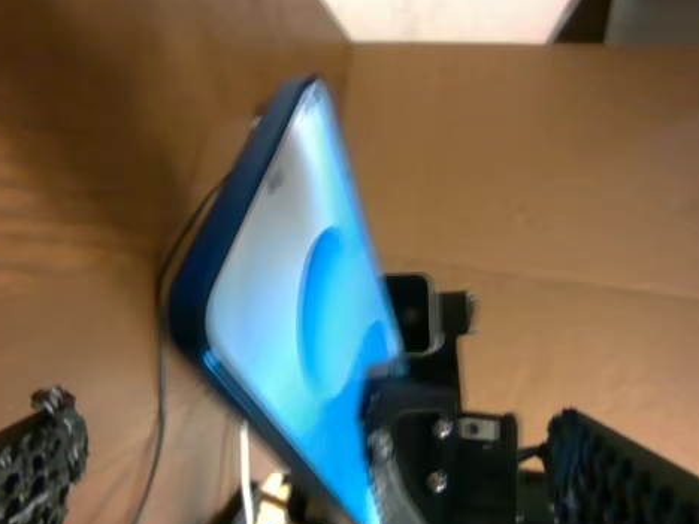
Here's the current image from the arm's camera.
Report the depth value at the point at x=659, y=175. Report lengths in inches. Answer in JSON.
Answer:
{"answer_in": 33.1}
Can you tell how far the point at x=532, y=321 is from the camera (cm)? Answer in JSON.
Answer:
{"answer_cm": 93.0}
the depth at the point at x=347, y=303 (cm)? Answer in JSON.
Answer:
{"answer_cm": 13.3}
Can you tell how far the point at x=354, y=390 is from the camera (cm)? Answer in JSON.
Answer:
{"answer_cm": 13.9}
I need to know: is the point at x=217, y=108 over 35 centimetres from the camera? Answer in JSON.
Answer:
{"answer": true}
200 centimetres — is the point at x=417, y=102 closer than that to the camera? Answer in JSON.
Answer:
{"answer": true}
